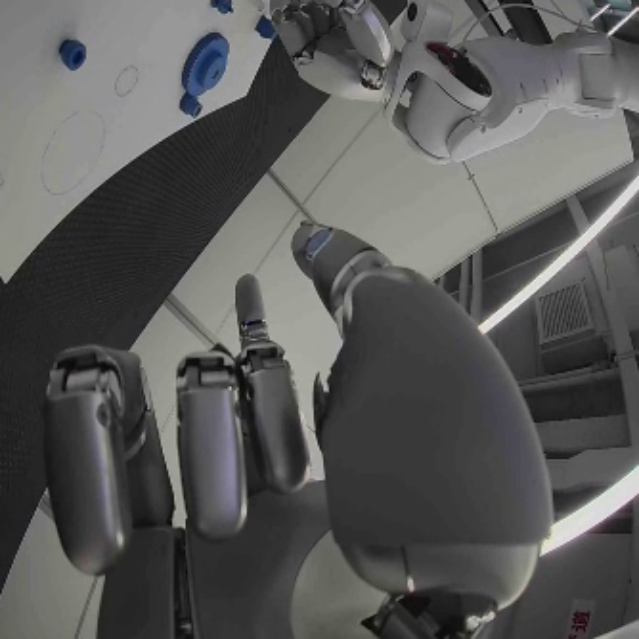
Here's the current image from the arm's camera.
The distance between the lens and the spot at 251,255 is 1.32 meters.
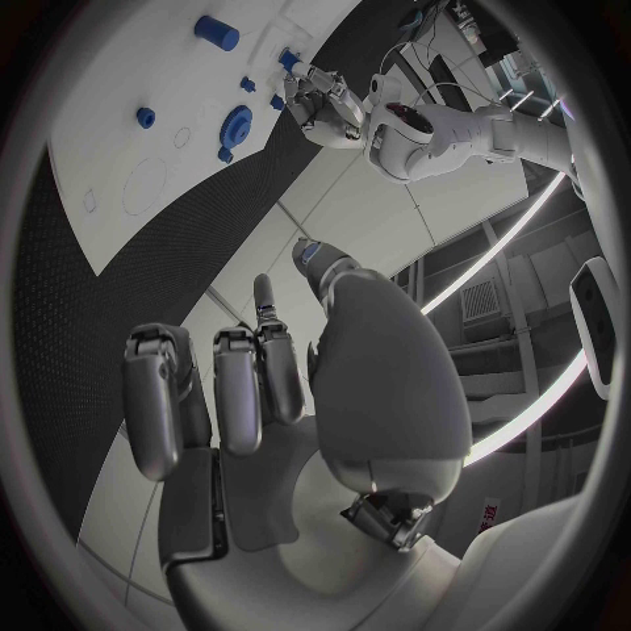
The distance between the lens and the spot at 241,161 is 0.31 meters.
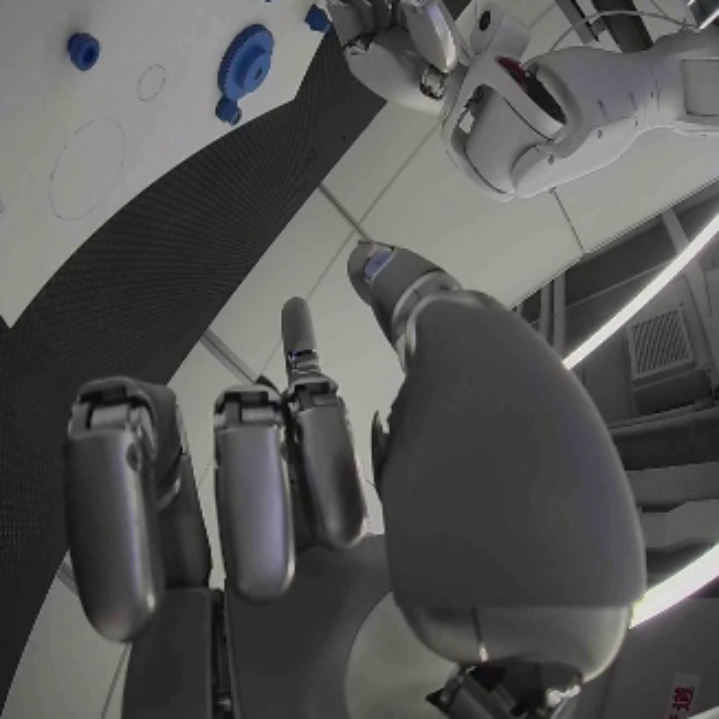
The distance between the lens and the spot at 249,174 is 0.43 meters.
